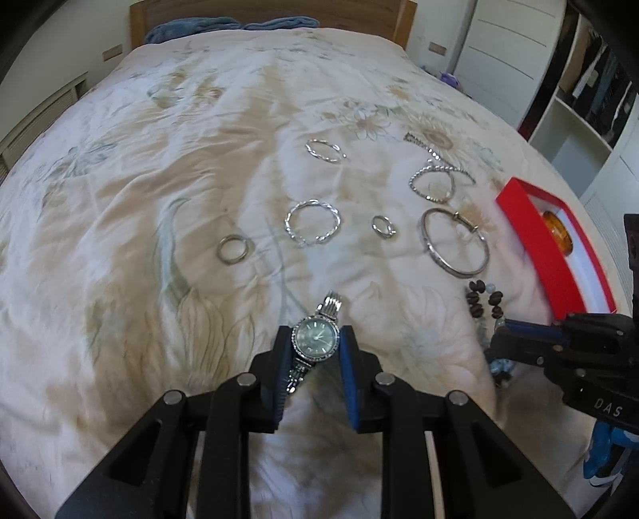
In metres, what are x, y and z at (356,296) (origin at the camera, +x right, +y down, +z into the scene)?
(0.024, 0.016, 0.146)

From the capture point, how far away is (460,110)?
1.397 ft

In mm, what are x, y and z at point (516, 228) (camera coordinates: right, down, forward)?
(217, -44, 199)

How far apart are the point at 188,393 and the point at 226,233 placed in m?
0.102

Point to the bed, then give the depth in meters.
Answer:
(160, 207), 0.143 meters

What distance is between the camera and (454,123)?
0.337 meters

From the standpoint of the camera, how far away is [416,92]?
428mm

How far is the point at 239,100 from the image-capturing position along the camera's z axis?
0.718 feet

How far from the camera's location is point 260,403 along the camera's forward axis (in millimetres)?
72

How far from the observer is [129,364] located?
0.297 feet

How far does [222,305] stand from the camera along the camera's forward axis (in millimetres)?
132

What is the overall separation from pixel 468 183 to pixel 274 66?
419 mm

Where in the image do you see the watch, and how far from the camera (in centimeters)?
(316, 341), 11.5 centimeters

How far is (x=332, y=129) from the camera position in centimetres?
24.4

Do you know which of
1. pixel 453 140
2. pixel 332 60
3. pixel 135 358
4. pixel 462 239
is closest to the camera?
pixel 135 358

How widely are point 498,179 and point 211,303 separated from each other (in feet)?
1.192

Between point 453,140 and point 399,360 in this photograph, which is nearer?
point 399,360

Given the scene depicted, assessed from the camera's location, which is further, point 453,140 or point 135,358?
point 453,140

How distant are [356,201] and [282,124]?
0.439 feet
